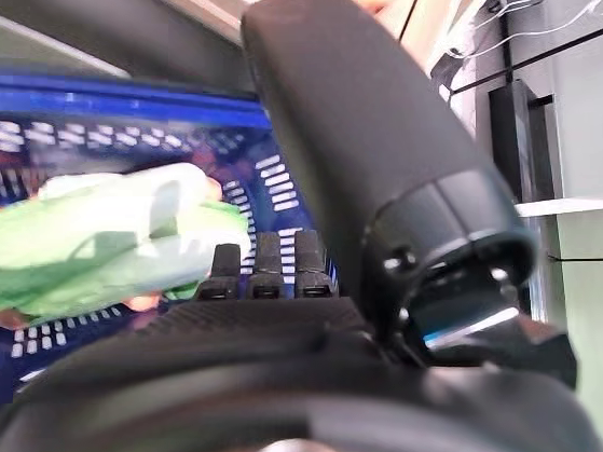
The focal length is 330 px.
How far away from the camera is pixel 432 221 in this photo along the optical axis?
49mm

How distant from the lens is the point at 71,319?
43.8 centimetres

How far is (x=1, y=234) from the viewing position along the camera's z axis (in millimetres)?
368

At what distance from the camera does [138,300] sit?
0.48 metres

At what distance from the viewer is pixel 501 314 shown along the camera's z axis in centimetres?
5.2

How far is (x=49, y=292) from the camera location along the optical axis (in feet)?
1.28

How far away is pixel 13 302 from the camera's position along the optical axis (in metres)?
0.38

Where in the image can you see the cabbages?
(101, 236)

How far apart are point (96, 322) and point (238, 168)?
0.29 metres

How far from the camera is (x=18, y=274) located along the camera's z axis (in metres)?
0.37

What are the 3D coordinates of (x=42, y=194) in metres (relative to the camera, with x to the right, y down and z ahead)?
(-0.333, -0.041, 0.420)

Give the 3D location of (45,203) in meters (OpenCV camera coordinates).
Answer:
(-0.321, -0.029, 0.410)
